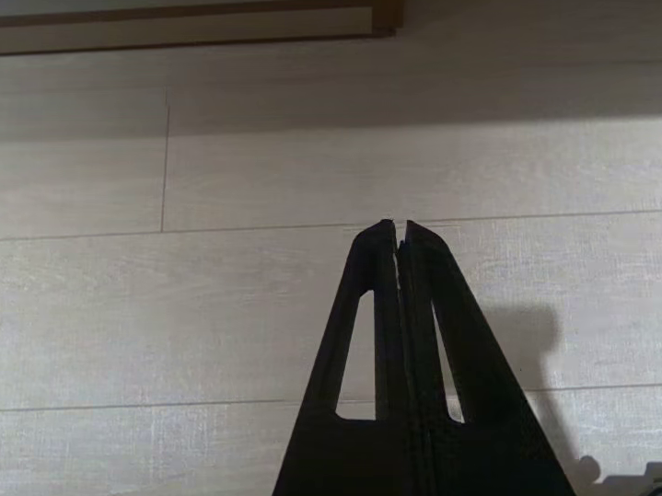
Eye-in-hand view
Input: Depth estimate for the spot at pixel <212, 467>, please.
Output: The spot at pixel <212, 467> has a depth from the camera of 62.5 centimeters.
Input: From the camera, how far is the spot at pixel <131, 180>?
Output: The z-distance from the camera to the spot at pixel <131, 180> is 72.9 centimeters.
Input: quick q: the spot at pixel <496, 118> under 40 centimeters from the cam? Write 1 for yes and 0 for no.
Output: 0
